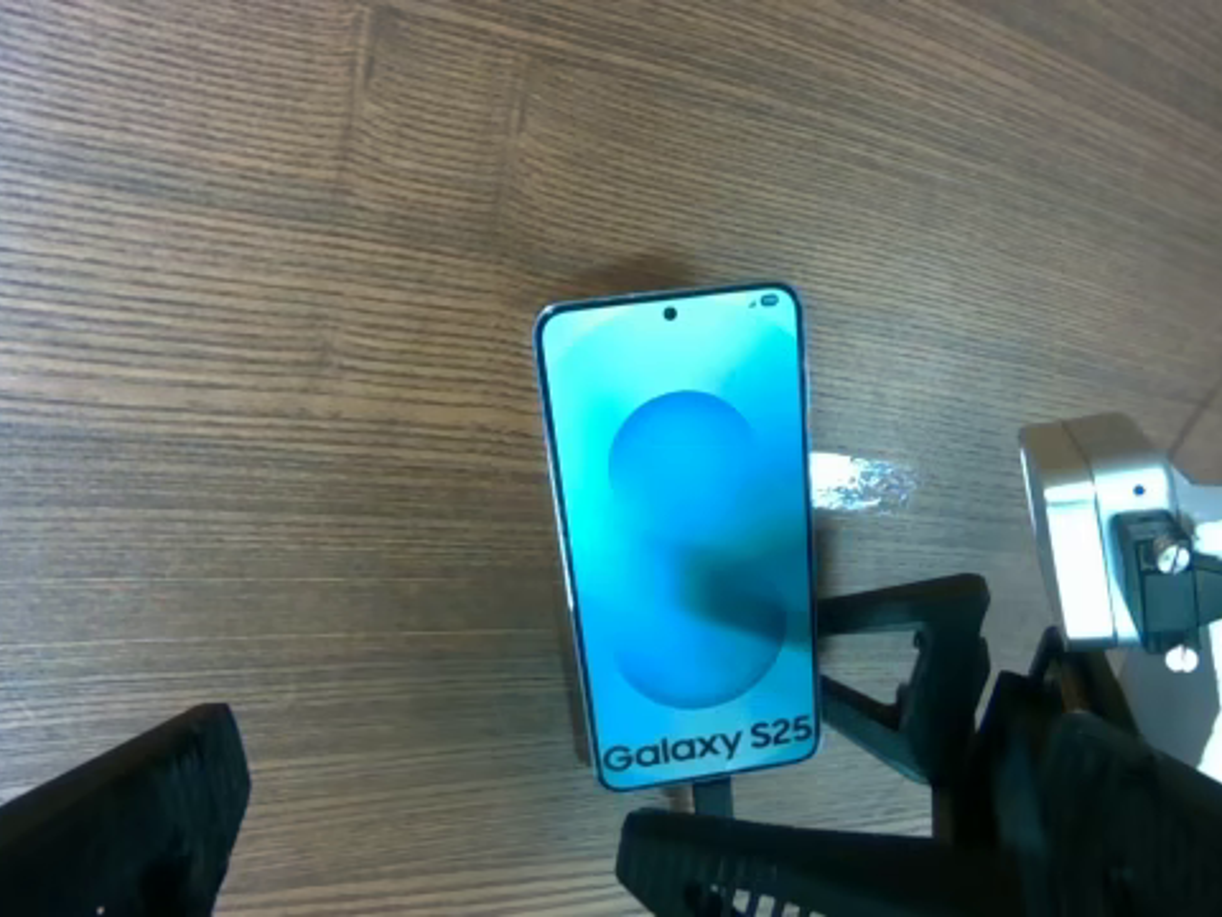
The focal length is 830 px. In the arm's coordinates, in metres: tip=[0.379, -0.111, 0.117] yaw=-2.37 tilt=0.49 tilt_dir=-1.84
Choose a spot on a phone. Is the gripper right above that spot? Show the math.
Phone: pixel (673, 370)
Spot straight below the gripper: (436, 491)
Error right in the image: about 0.053 m
Error up in the image: about 0.031 m
Image right, in the arm's axes = (cos(yaw), sin(yaw)) = (cos(-2.37), sin(-2.37)) = (-0.717, -0.697)
Image up, in the arm's axes = (-sin(yaw), cos(yaw)) = (0.697, -0.717)
Move = error right * image right + error up * image up = 0.053 * (-0.717, -0.697) + 0.031 * (0.697, -0.717) = (-0.016, -0.059) m
New position = tip + move = (0.379, -0.111) + (-0.016, -0.059) = (0.363, -0.170) m
Distance to move = sqrt((-0.016)^2 + (-0.059)^2) = 0.061 m
Lined up (within 0.02 m)? 0.061 >= 0.02, so no
